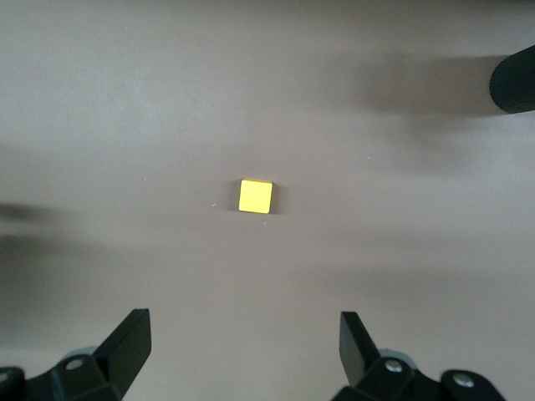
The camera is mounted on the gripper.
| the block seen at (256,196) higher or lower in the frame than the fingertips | higher |
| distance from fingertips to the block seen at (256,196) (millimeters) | 367 |
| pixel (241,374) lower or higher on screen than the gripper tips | lower |
